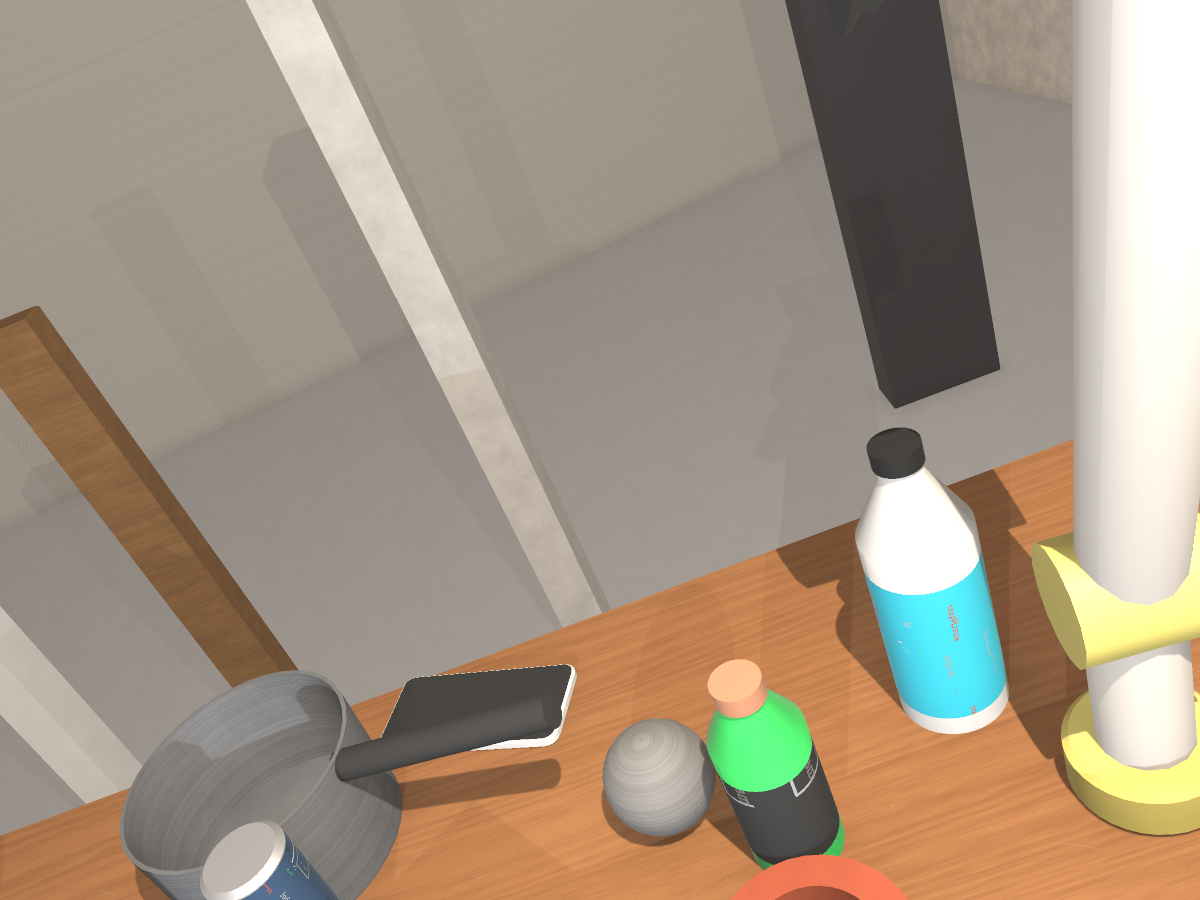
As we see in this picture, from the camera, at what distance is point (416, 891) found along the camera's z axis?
2.340 ft

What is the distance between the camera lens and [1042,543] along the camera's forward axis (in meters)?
0.531

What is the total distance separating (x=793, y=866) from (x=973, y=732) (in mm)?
150

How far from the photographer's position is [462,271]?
3892 mm

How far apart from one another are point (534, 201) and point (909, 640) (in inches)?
134.29

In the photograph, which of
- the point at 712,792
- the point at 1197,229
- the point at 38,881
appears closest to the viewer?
the point at 1197,229

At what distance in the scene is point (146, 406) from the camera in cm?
375.7

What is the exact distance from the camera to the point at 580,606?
2.100m

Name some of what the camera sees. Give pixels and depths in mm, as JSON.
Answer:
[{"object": "pot", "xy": [278, 765], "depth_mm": 844}]

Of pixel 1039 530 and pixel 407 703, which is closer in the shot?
pixel 1039 530

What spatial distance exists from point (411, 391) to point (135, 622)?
112.5 cm

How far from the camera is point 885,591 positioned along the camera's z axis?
617 millimetres

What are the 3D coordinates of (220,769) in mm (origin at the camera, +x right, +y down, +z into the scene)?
(-293, 247, 818)

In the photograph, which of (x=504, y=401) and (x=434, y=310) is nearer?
(x=434, y=310)

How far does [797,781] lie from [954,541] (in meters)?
0.159

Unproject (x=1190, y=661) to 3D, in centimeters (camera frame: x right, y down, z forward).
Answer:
(29.8, 10.7, 53.4)

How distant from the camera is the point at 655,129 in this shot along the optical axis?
3878 mm

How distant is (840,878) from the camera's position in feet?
1.935
